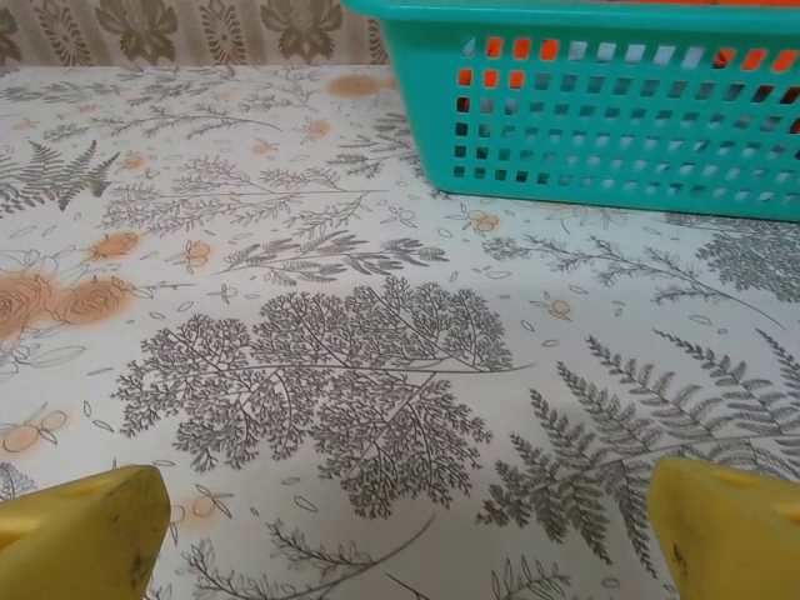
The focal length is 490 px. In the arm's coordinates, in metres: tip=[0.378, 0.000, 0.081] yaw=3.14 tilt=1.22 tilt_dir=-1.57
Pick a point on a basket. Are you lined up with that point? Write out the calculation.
Basket: at (659, 106)
Where the gripper would land if lowered straight down: (413, 584)
Error right in the picture ≈ 0.108 m
Error up in the picture ≈ 0.155 m
Picture right, in the arm's axes = (cos(yaw), sin(yaw)) = (cos(3.14), sin(3.14)) = (-1.000, 0.002)
Picture up, in the arm's axes = (-sin(yaw), cos(yaw)) = (-0.002, -1.000)
Move = error right × picture right + error up × picture up = 0.108 × (-1.000, 0.002) + 0.155 × (-0.002, -1.000) = (-0.108, -0.155) m
Goal = tip + move = (0.378, 0.000) + (-0.108, -0.155) = (0.270, -0.155) m
Distance to move = √((-0.108)² + (-0.155)²) = 0.189 m
Lined up (within 0.02 m)? 0.189 ≥ 0.02, so no
